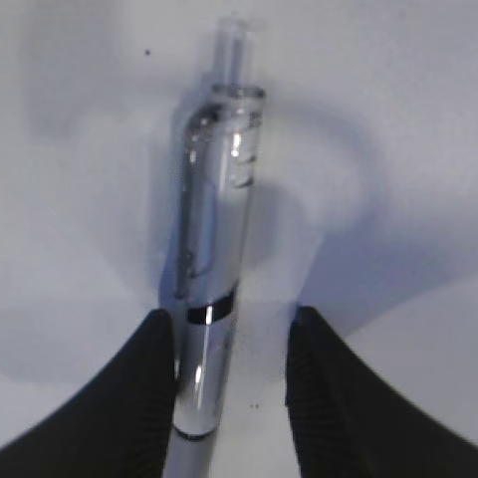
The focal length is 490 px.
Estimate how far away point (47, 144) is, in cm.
10.8
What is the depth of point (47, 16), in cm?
9.9
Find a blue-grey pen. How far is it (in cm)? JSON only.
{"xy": [223, 129], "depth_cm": 9.6}
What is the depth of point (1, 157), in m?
0.110
